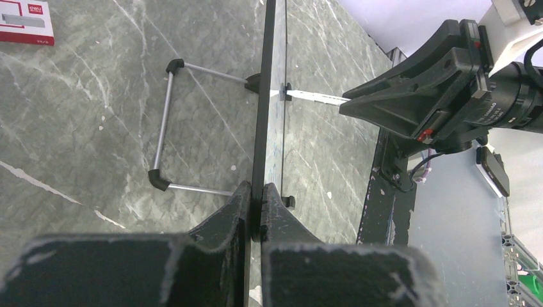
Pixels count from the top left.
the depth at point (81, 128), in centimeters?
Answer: Approximately 25.8 centimeters.
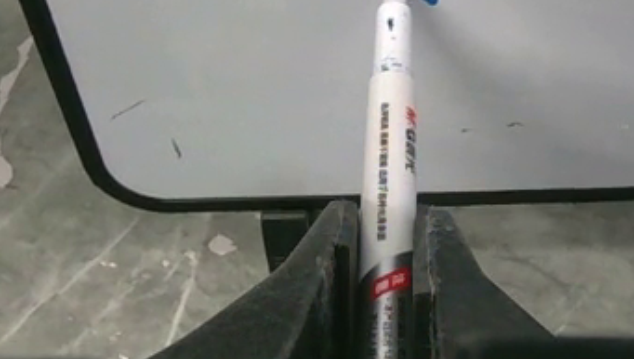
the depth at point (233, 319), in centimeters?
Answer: Approximately 9.8 centimeters.
